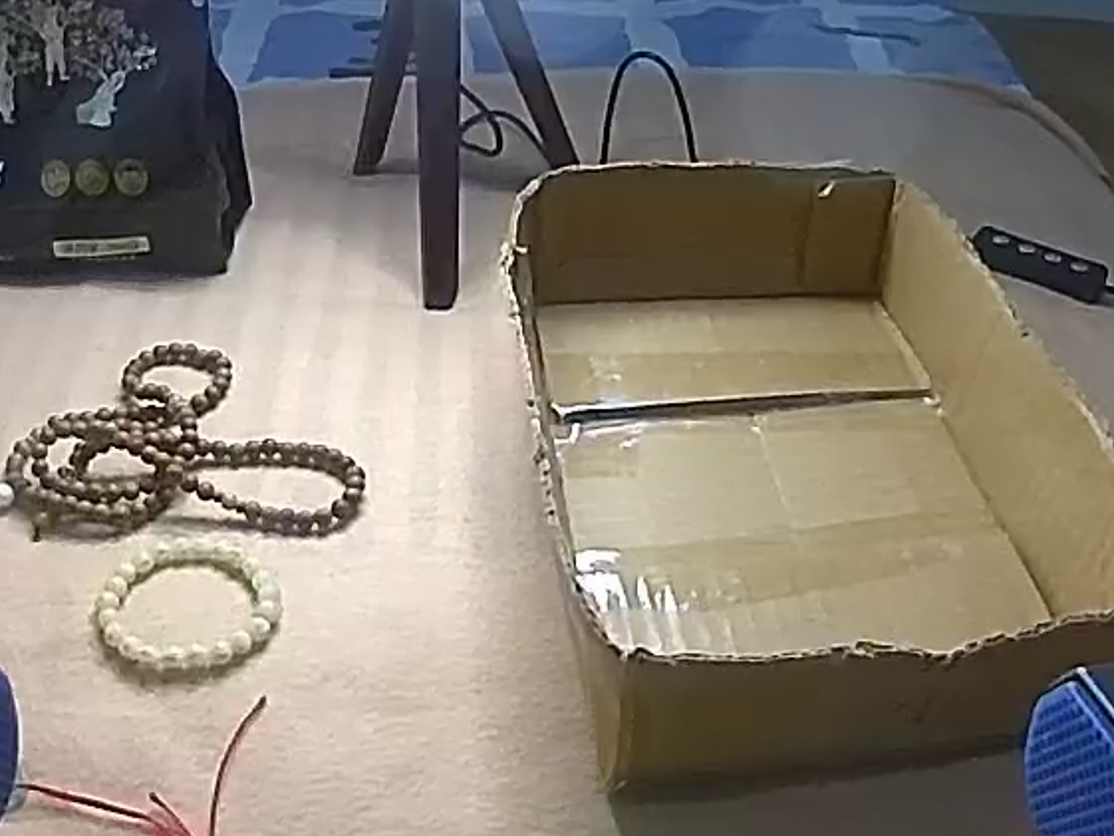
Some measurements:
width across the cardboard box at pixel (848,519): 18.7 cm
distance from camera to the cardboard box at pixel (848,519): 40.8 cm
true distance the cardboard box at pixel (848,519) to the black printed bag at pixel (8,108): 40.0 cm
